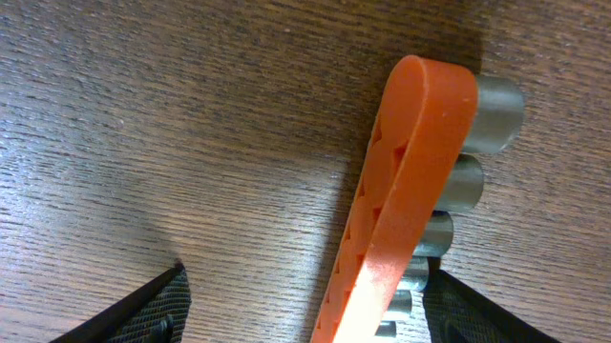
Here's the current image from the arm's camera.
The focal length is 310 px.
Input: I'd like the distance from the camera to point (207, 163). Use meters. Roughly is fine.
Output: 0.08 meters
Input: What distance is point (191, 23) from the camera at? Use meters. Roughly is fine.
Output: 0.06 meters
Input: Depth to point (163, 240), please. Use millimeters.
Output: 90 millimeters
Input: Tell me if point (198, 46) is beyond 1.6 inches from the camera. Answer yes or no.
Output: Yes
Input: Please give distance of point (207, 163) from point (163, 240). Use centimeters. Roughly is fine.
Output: 3 centimeters
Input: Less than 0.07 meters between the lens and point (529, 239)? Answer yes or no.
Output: No
